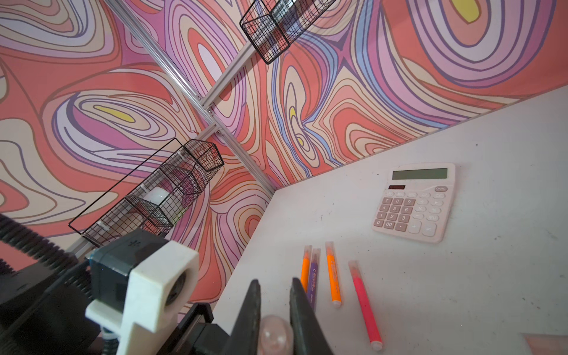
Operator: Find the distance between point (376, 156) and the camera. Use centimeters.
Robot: About 58.6 cm from the camera.
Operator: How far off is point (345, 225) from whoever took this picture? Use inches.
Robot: It's about 18.7 in away.
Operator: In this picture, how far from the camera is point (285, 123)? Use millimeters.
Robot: It's roughly 725 mm from the lens.
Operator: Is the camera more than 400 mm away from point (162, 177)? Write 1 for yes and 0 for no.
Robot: 1
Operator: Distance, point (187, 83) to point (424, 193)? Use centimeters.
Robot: approx 83.3 cm
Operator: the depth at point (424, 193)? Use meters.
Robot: Its depth is about 0.367 m.
